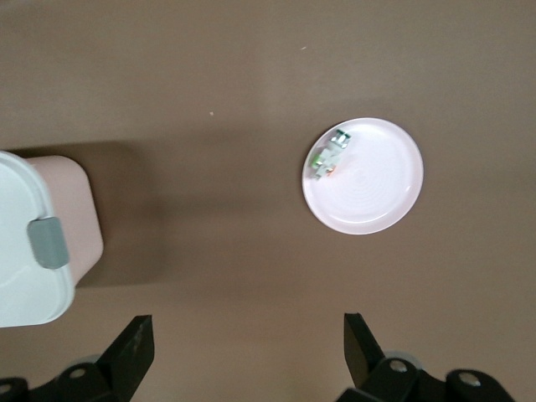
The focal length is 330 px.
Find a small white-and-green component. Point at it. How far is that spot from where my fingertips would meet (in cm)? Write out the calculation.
Where the fingertips would meet: pixel (248, 320), depth ≈ 16.4 cm
Small white-and-green component: pixel (324, 162), depth ≈ 47.9 cm
Forward = object depth − fingertip depth = 47.9 − 16.4 = 31.5 cm
Right of the fingertips ≈ 9.1 cm
Down from the fingertips ≈ -11.8 cm
Distance = √(forward² + right² + down²) = √(31.5² + 9.1² + (-11.8)²) = 34.8 cm
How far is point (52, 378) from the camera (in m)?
0.651
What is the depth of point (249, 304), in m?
0.590
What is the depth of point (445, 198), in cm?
52.4
